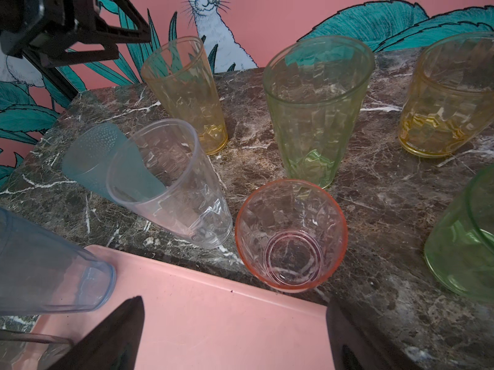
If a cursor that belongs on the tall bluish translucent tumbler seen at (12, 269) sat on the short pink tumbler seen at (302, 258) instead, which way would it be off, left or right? right
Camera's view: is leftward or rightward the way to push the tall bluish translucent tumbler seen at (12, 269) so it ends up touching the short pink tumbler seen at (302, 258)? rightward
